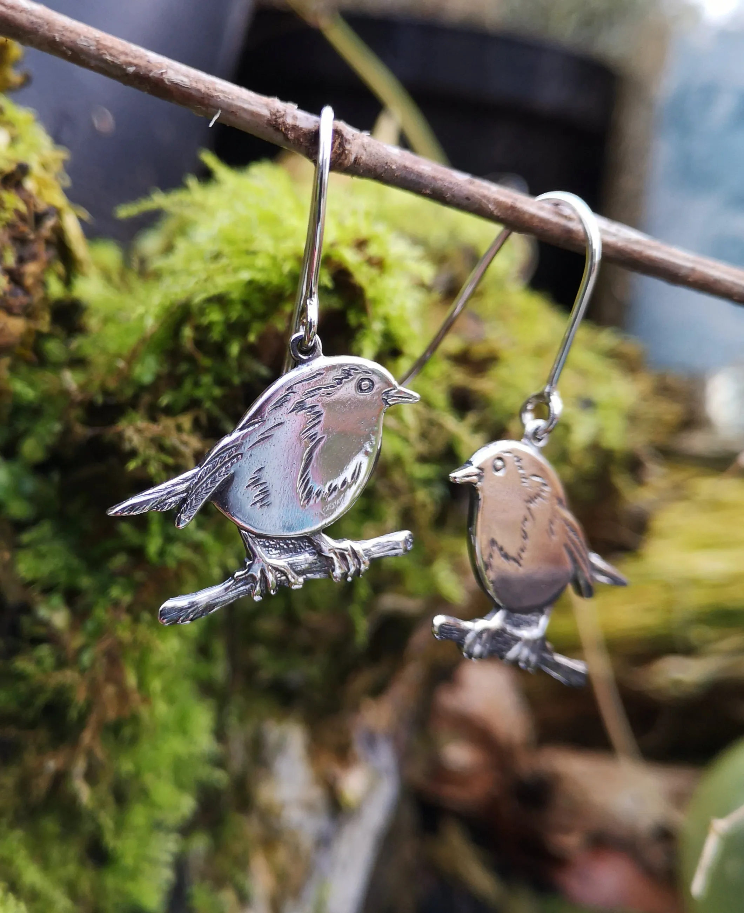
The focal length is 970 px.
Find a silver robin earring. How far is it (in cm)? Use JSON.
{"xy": [290, 455], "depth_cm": 6.5}
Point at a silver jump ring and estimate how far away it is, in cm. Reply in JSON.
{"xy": [540, 425], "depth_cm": 7.5}
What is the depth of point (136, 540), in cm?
7.6
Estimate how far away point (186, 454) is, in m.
0.07
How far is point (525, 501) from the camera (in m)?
0.07
